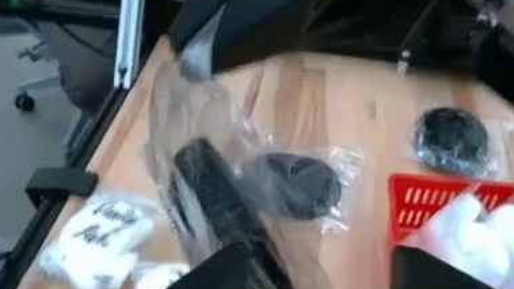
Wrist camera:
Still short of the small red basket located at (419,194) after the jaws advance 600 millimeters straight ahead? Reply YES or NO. NO
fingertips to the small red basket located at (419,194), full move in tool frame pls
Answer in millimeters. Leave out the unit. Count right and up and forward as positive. +108, -81, +243
